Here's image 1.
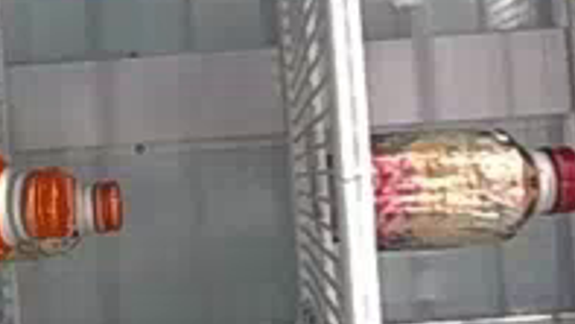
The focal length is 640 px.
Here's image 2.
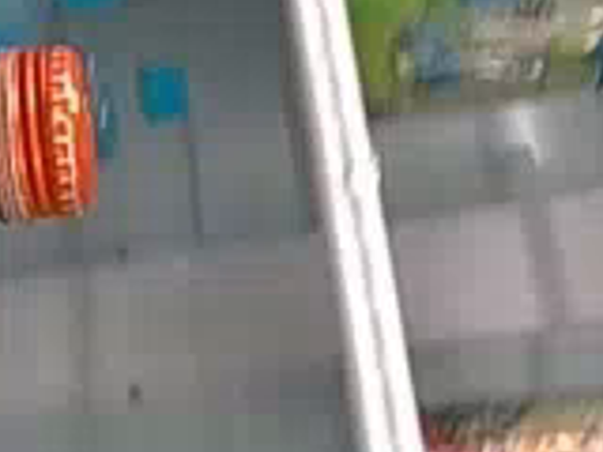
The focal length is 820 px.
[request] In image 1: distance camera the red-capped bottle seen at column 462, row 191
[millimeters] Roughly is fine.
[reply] 333
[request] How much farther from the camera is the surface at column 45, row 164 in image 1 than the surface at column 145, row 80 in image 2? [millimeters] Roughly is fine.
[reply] 175
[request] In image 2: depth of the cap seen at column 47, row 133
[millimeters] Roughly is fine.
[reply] 156
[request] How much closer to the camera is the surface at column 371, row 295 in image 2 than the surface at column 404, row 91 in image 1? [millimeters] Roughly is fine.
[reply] 408
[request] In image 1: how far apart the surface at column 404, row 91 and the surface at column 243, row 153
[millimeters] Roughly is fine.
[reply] 167
